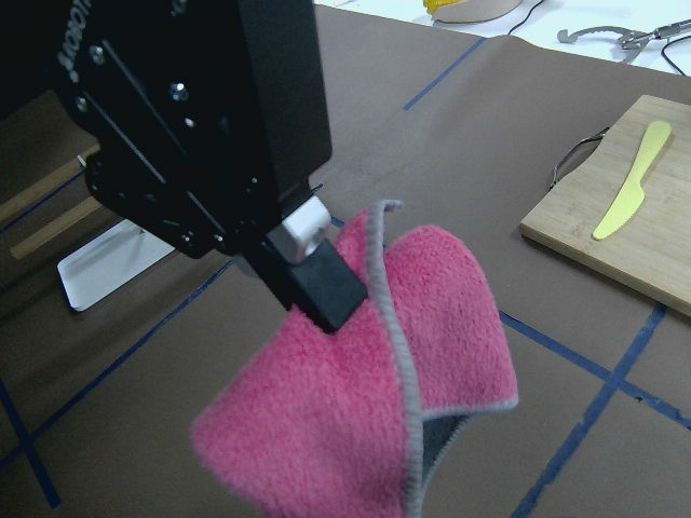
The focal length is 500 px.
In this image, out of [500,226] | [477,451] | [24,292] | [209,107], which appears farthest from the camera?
[24,292]

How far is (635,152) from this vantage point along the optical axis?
0.520m

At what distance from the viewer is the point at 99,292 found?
63.0 centimetres

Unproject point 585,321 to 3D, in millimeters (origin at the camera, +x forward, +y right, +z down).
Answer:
(437, 209, 56)

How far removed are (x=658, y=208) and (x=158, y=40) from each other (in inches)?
18.98

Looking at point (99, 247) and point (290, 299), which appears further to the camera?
point (99, 247)

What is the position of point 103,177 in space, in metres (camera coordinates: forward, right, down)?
(0.182, -0.089, -0.029)

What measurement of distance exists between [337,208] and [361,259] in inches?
17.06

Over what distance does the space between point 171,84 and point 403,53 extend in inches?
28.51

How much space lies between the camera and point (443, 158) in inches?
24.36

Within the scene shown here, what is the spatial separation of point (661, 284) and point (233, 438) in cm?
40.2

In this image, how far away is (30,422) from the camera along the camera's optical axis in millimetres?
531

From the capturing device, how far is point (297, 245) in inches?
6.48

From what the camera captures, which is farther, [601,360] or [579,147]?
[579,147]

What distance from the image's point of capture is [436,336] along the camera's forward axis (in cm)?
18.1

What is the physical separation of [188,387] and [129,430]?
0.223 feet

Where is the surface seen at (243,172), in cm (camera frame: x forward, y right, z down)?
(15.4, -3.2, -2.6)

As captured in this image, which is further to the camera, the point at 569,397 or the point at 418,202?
the point at 418,202

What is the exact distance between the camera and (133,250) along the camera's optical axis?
0.664 m

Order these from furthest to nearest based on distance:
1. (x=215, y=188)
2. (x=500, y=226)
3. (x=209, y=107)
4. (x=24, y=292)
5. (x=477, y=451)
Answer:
(x=24, y=292), (x=500, y=226), (x=477, y=451), (x=215, y=188), (x=209, y=107)

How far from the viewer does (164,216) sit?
0.598 ft

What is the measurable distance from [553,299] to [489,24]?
2.121ft

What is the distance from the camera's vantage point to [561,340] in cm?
43.1
